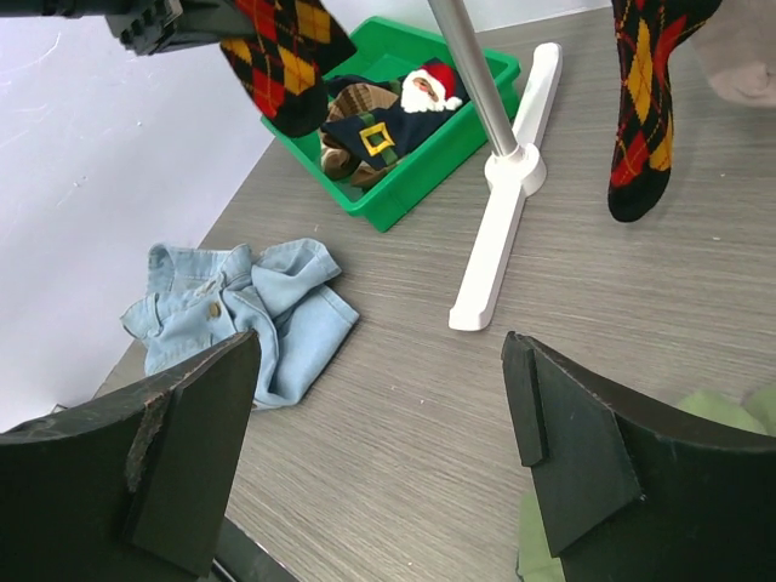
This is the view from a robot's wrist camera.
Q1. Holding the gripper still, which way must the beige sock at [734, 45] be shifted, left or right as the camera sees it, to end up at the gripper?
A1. left

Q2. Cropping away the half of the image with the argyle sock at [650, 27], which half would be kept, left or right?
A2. left

